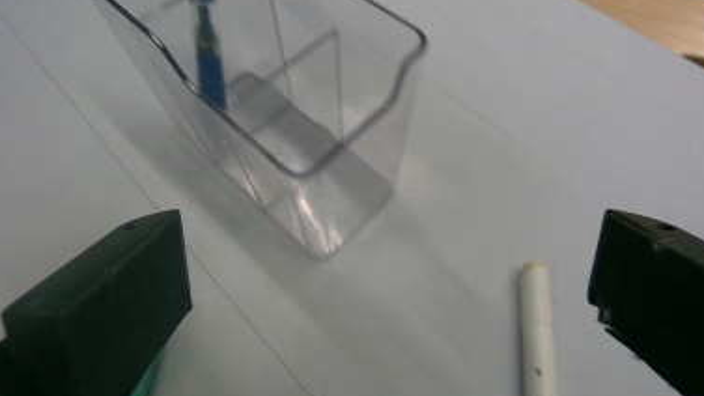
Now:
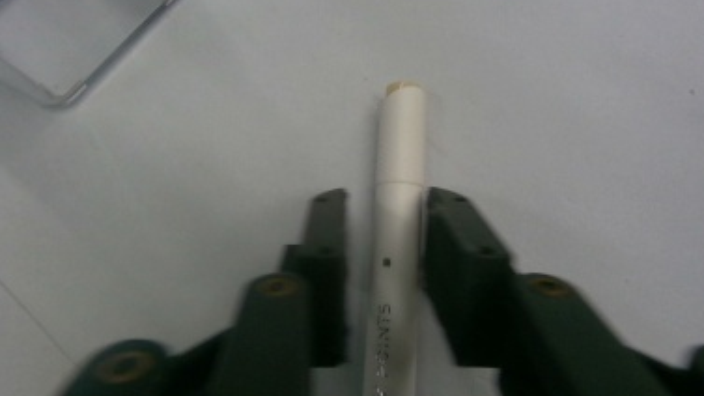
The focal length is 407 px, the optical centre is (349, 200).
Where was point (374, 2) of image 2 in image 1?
[507, 210]
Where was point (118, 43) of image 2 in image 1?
[356, 224]
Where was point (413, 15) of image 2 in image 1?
[531, 219]
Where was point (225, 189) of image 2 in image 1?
[426, 319]
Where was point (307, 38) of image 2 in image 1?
[469, 229]
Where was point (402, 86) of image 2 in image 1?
[536, 266]
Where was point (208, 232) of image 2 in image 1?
[417, 346]
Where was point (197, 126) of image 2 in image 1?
[406, 278]
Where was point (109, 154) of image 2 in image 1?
[353, 291]
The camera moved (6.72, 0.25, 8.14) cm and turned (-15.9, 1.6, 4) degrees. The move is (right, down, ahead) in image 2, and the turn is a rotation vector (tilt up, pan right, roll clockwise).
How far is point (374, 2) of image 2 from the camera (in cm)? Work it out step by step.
In image 1: (507, 210)
Lens distortion: small
With the camera's turn undone = (507, 210) rotated by (15.9, -1.6, -4) degrees = (496, 84)
Disparity in x = 496 - 374 = 122 px
Pixels from centre = 496 - 349 = 147 px
Depth = (focal length · move right - pixels from centre · move ahead) / disparity = (407 · 6.72 - 147 · 8.14) / 122 = (2735.04 - 1196.58) / 122 = 1538.46 / 122 = 12.6 cm
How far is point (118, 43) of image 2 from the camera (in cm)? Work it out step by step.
In image 1: (356, 224)
Lens distortion: small
With the camera's turn undone = (356, 224) rotated by (15.9, -1.6, -4) degrees = (342, 110)
Disparity in x = 342 - 118 = 224 px
Pixels from centre = 342 - 349 = -7 px
Depth = (focal length · move right - pixels from centre · move ahead) / disparity = (407 · 6.72 - (-7) · 8.14) / 224 = (2735.04 - (-56.98)) / 224 = 2792.02 / 224 = 12.5 cm
